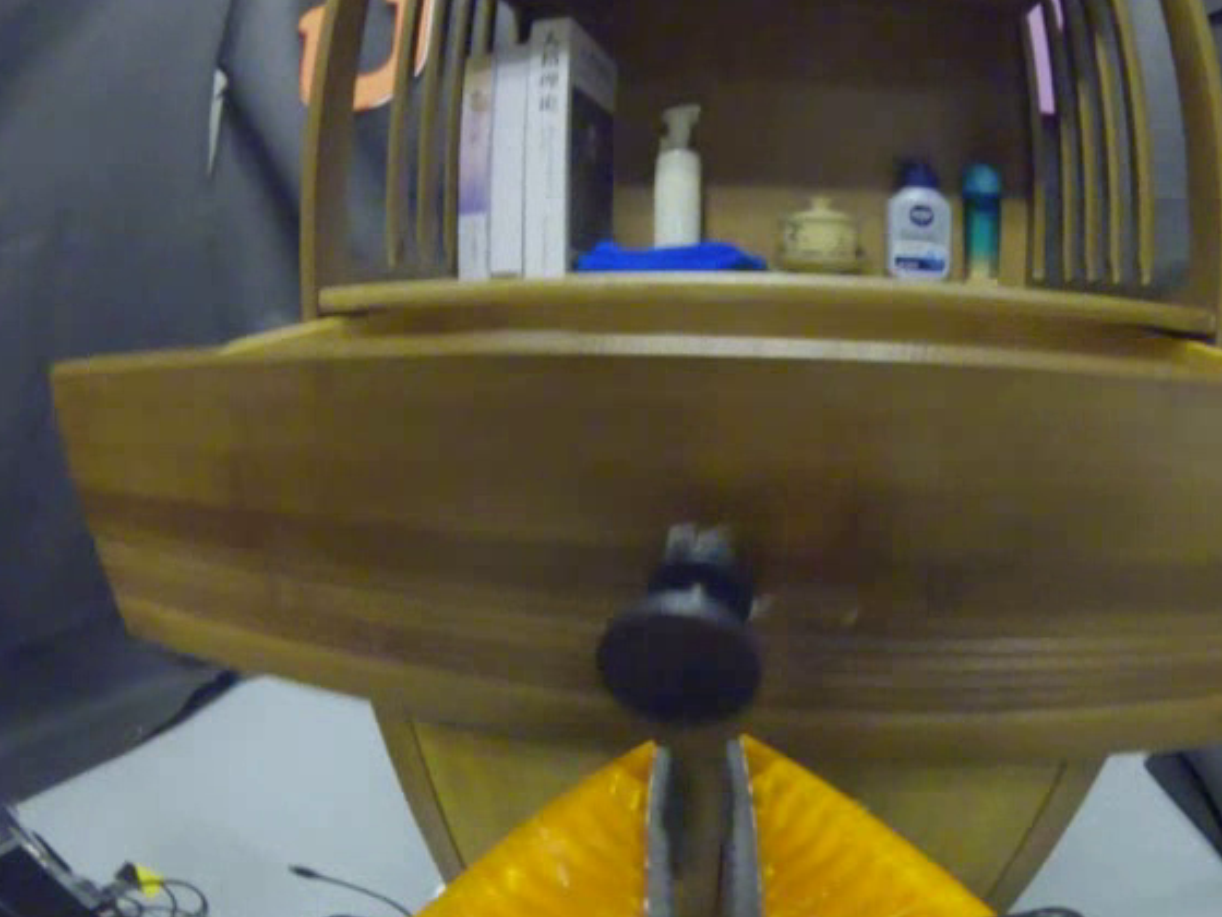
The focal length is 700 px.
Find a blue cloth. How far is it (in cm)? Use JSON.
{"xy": [708, 256], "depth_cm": 54.0}
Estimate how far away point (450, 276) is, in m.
0.545
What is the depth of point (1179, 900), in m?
0.473
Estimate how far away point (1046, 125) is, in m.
0.541
